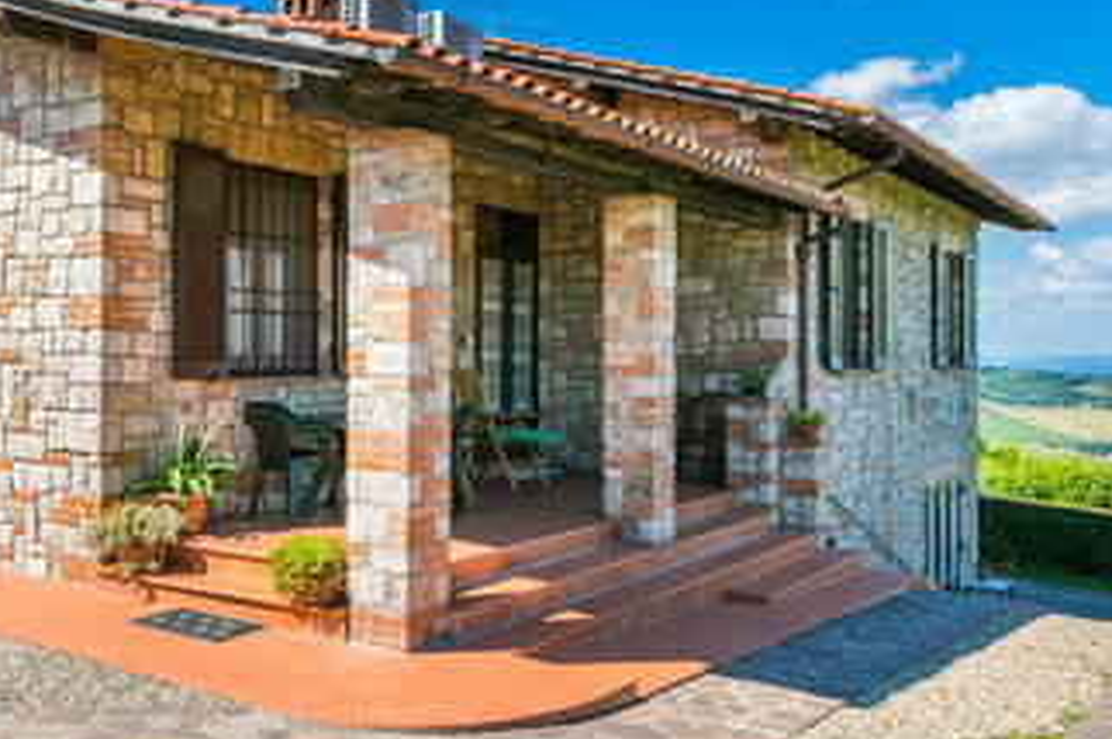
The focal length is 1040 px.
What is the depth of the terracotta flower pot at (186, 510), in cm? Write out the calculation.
Opposite edges: (155, 501), (208, 501)
Physical size ≈ 36.1 cm
Apparent size = 208 - 155 = 53 px
Distance from the camera = focal length · physical size / apparent size = 1040 · 36.1 / 53 = 708.4 cm
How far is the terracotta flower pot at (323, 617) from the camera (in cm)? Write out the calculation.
Opposite edges: (291, 609), (349, 614)
Physical size ≈ 34.1 cm
Apparent size = √((349 - 291)² + (614 - 609)²) = 58 px
Distance from the camera = focal length · physical size / apparent size = 1040 · 34.1 / 58 = 611.4 cm
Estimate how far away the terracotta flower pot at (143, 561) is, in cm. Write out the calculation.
Opposite edges: (114, 562), (170, 561)
Physical size ≈ 37.1 cm
Apparent size = √((170 - 114)² + (562 - 561)²) = 56 px
Distance from the camera = focal length · physical size / apparent size = 1040 · 37.1 / 56 = 689.0 cm
